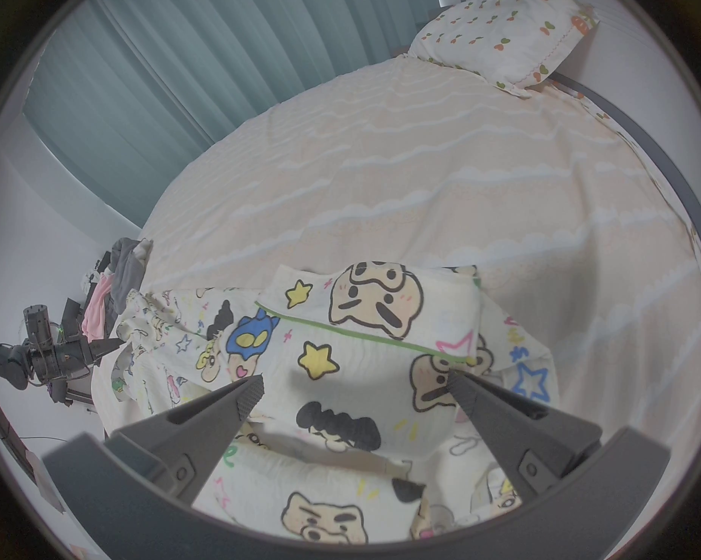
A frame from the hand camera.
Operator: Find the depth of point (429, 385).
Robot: 0.082 m
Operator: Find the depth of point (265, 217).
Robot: 0.229 m
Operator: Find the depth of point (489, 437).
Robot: 0.053 m
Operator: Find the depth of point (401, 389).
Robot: 0.084 m
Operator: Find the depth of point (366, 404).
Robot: 0.085 m
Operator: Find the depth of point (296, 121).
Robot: 0.410 m
